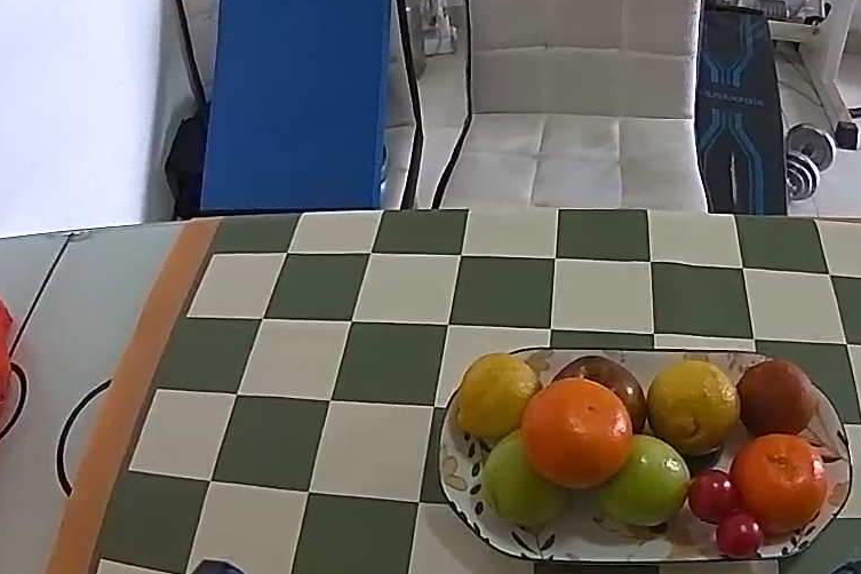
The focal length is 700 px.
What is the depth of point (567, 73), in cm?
109.8
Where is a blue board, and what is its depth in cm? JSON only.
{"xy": [301, 21], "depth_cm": 92.7}
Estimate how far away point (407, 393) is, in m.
0.49
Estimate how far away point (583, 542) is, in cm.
41.3
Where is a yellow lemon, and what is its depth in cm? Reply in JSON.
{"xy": [499, 387], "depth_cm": 41.9}
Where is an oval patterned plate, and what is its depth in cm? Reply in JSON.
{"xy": [587, 536], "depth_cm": 41.7}
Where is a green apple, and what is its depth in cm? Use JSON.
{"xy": [644, 495], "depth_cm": 38.9}
